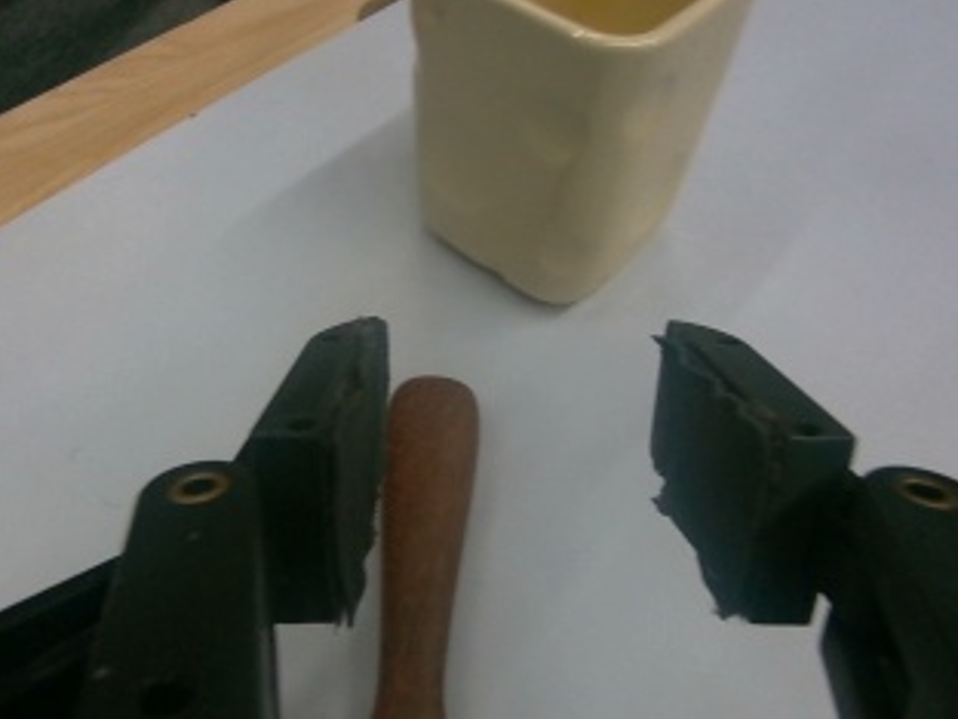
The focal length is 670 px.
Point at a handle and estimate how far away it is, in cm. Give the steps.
Pixel: (431, 410)
Opposite edges: (386, 546), (460, 552)
Apparent span = sqrt((460 - 386)^2 + (552 - 546)^2) = 74 px
Real span: about 2.1 cm
Distance = focal length * real span / apparent span = 670 * 2.1 / 74 = 19.0 cm
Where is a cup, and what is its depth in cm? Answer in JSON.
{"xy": [572, 69], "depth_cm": 16.8}
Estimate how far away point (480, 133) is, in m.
0.204
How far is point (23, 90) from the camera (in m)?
1.281
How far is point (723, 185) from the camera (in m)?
0.290
